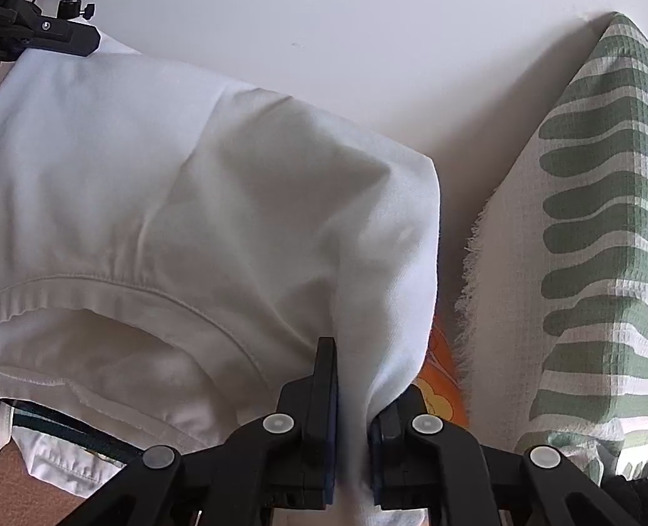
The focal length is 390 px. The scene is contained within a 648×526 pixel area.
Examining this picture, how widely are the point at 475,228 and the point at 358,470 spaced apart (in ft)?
1.434

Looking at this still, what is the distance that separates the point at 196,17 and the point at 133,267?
0.370 metres

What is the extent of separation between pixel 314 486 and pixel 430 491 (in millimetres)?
23

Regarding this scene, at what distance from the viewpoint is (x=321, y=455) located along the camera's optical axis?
0.241 ft

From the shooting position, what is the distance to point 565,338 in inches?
12.96

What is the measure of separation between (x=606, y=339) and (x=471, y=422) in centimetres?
16.7

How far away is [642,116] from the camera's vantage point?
301mm

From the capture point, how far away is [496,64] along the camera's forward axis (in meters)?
0.435

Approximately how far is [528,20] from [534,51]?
48 mm

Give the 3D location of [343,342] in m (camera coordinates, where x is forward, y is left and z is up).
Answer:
(0.106, -0.005, -0.022)

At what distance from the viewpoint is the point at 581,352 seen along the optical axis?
1.031 feet

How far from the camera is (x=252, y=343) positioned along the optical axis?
150mm

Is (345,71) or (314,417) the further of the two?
(345,71)

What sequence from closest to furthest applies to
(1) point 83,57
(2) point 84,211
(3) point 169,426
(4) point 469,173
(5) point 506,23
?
(3) point 169,426 < (2) point 84,211 < (1) point 83,57 < (5) point 506,23 < (4) point 469,173

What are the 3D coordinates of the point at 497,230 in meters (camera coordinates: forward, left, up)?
(0.432, -0.208, 0.039)

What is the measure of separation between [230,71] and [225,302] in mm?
387

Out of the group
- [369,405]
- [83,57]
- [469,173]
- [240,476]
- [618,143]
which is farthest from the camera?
[469,173]

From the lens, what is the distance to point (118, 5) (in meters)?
0.346

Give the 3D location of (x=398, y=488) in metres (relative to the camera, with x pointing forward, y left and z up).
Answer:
(0.067, -0.014, -0.045)

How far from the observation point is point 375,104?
1.579 ft

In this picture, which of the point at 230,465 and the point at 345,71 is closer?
the point at 230,465

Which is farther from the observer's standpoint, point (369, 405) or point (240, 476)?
point (369, 405)

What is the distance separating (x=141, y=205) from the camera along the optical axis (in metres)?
0.172
